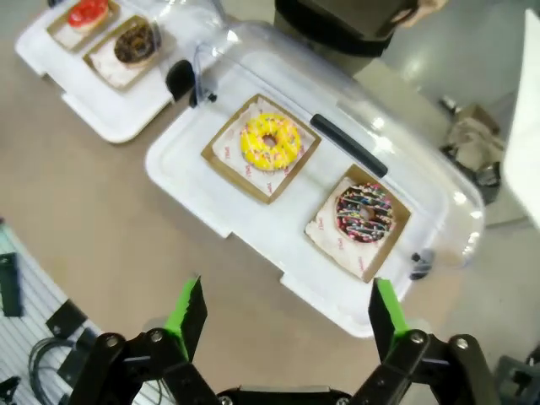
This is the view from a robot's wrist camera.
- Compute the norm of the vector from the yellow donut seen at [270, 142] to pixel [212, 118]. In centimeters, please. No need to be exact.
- around 10 cm
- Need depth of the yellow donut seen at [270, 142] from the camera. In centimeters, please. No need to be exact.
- around 48 cm
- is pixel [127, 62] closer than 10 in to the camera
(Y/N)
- N
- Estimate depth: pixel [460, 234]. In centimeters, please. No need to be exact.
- around 52 cm
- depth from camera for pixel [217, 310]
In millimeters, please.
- around 437 mm
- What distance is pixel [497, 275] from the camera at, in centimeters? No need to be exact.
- around 149 cm
